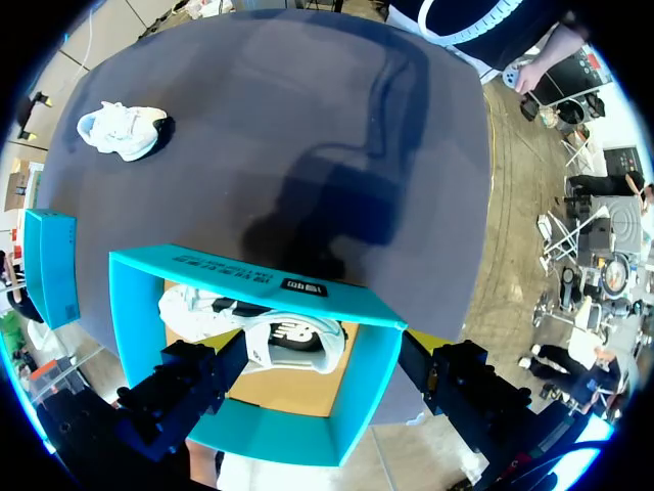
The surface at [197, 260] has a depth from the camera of 26 centimetres.
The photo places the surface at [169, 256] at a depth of 24 centimetres.
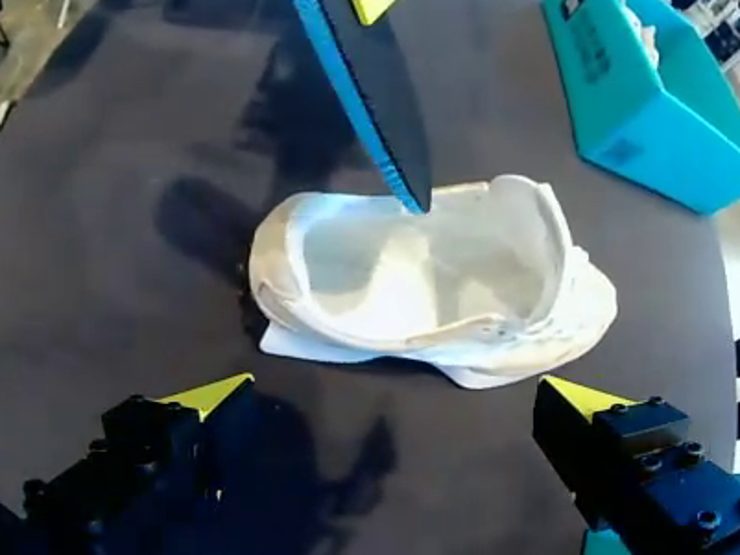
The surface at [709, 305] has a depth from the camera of 39 centimetres.
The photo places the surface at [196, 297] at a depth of 26 centimetres.
